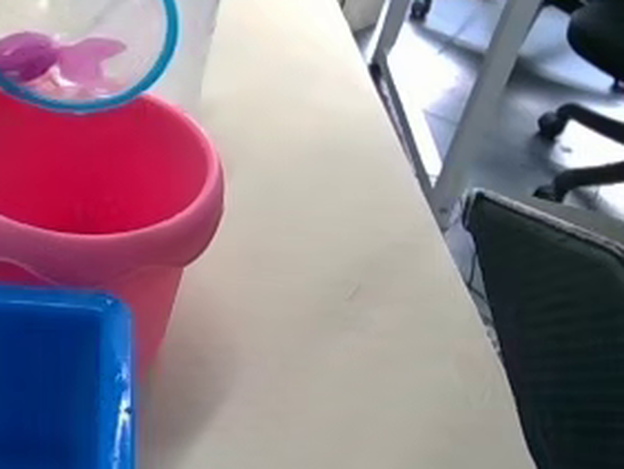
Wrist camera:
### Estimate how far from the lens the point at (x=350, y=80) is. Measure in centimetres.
61.4 cm, roughly.

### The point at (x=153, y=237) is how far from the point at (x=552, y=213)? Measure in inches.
Straight line: 8.2 in.

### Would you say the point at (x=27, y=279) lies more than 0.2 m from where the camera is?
yes

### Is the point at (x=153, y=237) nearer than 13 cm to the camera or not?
no

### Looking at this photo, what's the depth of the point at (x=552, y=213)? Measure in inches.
The depth is 3.6 in.

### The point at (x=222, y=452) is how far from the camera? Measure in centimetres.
33.8 cm from the camera.

